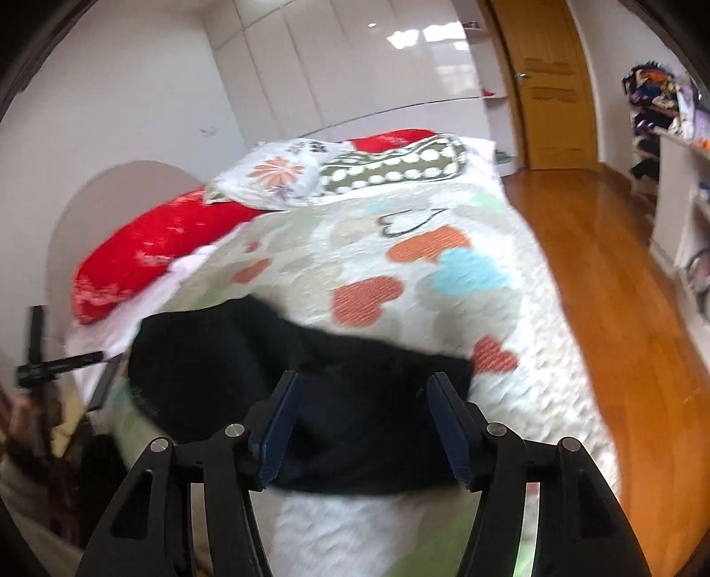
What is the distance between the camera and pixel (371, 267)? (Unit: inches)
Somewhere near 14.5 inches.

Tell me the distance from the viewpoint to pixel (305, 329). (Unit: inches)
The depth is 12.0 inches.

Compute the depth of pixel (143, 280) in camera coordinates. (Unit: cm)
I'd say 75.9 centimetres.

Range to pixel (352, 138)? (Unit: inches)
Close to 76.4 inches.

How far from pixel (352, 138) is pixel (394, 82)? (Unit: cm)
They're about 60.0 centimetres apart.

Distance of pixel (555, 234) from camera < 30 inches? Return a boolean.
False

